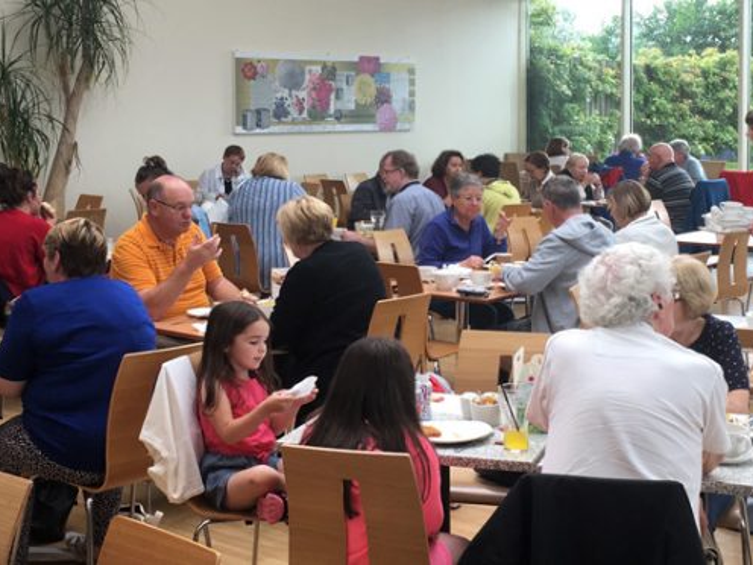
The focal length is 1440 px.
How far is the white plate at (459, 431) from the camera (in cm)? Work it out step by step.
Endpoints: (425, 428), (493, 428)
Real size ~ 18.8 cm
Size in pixels = 493 - 425 = 68 px
Depth = focal length * real size / size in pixels = 1440 * 18.8 / 68 = 398.1 cm
